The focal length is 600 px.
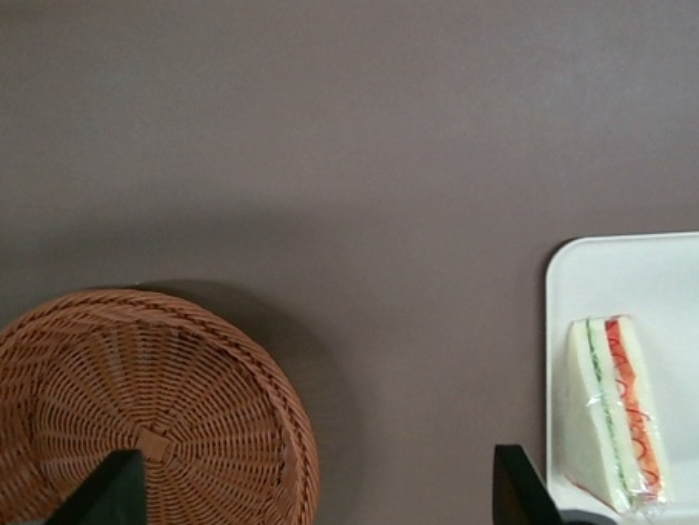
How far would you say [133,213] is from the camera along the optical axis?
500 millimetres

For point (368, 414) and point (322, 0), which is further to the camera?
point (368, 414)

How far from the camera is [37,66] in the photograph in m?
0.484

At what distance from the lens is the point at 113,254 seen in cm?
51.0

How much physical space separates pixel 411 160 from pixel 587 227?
151mm

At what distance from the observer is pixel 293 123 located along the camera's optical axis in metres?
0.472

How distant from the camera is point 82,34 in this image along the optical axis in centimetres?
47.5

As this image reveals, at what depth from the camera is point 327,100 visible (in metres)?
0.466

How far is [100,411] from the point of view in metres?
0.524

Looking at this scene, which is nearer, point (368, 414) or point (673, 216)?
point (673, 216)

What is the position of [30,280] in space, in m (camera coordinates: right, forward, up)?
(-0.267, 0.523, -0.015)

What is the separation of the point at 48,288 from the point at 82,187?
0.307 ft

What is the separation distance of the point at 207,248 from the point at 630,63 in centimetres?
36.4

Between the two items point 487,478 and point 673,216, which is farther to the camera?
point 487,478

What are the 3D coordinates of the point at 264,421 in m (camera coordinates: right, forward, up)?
(-0.071, 0.510, -0.133)

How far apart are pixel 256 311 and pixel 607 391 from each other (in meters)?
0.289

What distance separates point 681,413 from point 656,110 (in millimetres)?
256

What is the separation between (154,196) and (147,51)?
11.2 centimetres

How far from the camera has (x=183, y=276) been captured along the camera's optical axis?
0.507 meters

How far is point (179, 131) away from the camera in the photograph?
48.3 cm

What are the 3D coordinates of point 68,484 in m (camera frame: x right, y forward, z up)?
(-0.245, 0.544, -0.194)
